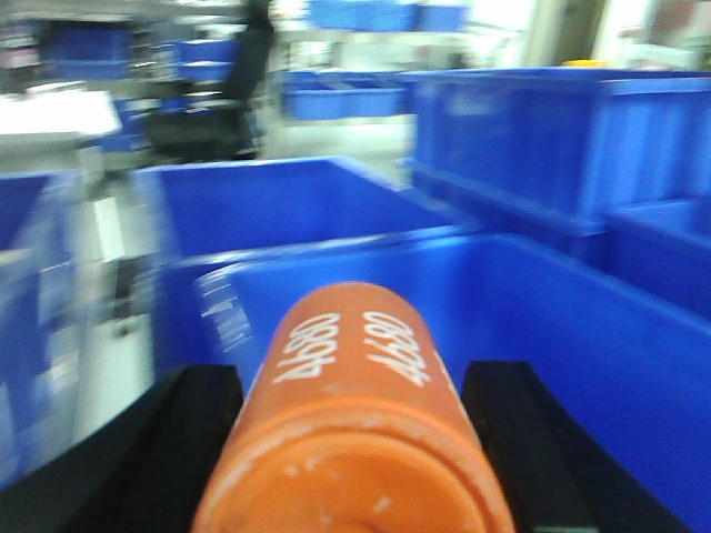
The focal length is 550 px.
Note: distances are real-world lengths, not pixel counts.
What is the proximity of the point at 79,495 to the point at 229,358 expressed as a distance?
0.324m

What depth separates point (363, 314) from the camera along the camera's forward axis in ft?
0.402

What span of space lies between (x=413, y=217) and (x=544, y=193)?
0.174 metres

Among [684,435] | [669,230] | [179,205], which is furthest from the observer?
[179,205]

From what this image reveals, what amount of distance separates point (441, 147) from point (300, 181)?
25.2 centimetres

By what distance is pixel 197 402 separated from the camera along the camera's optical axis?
0.332ft

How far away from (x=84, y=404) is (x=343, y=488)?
593 millimetres

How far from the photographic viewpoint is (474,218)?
0.828m

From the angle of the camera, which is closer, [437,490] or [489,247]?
[437,490]

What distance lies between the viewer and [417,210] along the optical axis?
715mm

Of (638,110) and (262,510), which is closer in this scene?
(262,510)

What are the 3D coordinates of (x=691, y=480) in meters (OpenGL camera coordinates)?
(0.254, -0.173, -0.404)

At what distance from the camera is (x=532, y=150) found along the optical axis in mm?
739

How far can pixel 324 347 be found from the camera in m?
0.108

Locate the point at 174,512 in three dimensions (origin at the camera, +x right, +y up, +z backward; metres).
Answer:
(-0.024, -0.038, -0.078)

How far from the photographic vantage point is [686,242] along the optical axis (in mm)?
566

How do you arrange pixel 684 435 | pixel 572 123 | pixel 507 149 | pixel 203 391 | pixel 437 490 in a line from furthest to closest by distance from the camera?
1. pixel 507 149
2. pixel 572 123
3. pixel 684 435
4. pixel 203 391
5. pixel 437 490

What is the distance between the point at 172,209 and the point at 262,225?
0.513ft

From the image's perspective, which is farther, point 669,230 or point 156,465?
point 669,230

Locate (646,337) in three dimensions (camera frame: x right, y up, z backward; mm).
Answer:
(239, -74, -439)

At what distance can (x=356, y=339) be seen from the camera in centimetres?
10.9

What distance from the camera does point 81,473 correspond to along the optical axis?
0.247 ft

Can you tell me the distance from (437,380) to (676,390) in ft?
1.298
